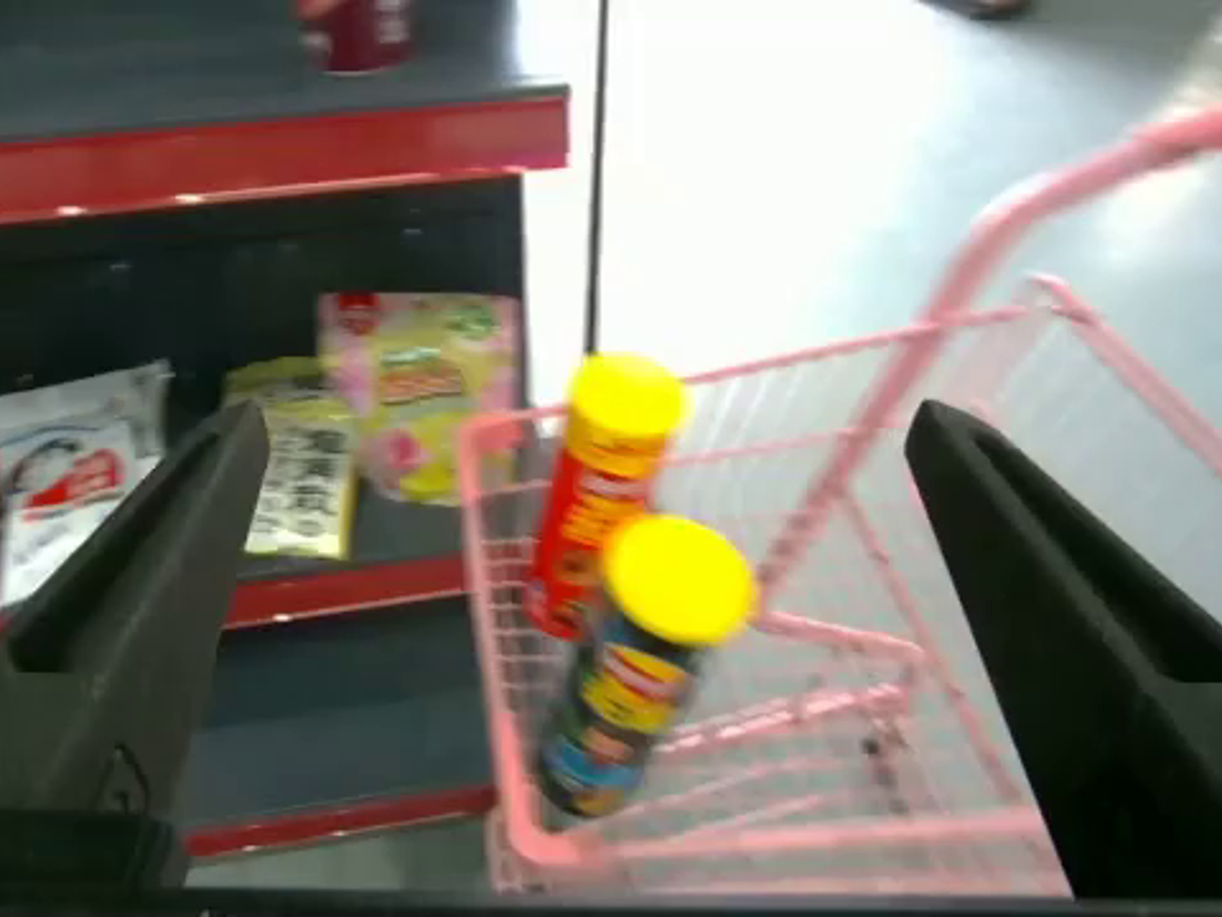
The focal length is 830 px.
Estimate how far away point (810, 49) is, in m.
2.87
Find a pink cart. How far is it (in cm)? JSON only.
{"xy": [854, 714], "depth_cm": 104.3}
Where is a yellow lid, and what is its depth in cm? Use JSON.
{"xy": [678, 574], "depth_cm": 36.4}
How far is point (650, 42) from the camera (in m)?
2.74
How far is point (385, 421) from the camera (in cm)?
73.6
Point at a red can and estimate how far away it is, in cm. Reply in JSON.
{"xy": [355, 47], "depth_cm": 47.1}
